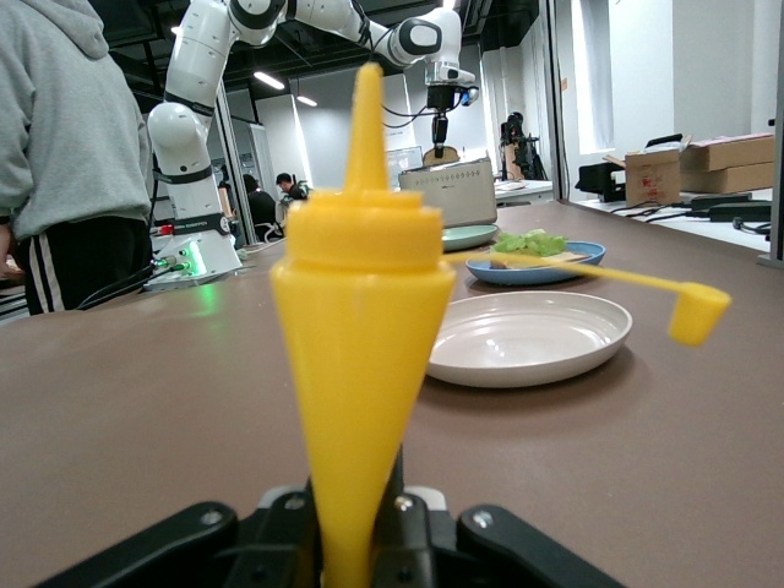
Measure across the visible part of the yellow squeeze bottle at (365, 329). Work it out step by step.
Actual size ~ 3.4 cm
Edge pixels: (277, 305), (430, 348)
Size in the image = sqrt((430 - 277)**2 + (348 - 305)**2) = 159 px
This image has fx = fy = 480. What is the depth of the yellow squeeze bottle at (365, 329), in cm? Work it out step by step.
Distance from the camera = focal length * actual size / size in the image = 480 * 3.4 / 159 = 10.3 cm
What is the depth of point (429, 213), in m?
0.101
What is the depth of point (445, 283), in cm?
10.3
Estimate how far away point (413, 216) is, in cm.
9.9
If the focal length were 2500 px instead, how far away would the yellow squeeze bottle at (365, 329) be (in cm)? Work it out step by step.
Distance from the camera = focal length * actual size / size in the image = 2500 * 3.4 / 159 = 53.5 cm
